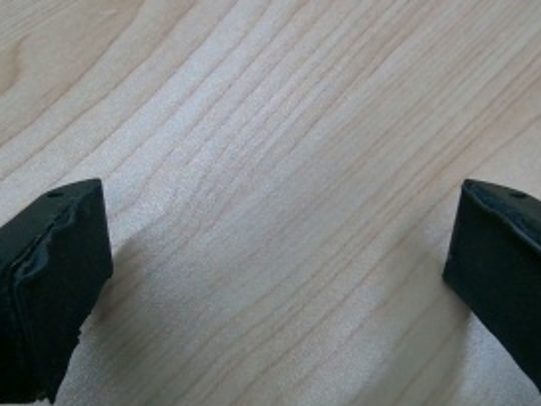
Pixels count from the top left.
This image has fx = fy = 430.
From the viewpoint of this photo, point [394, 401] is 10 cm away.
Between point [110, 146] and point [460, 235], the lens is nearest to point [460, 235].
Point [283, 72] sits 13 cm from the camera.
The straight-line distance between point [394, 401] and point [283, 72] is 9 cm.
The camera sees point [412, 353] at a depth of 10 cm.
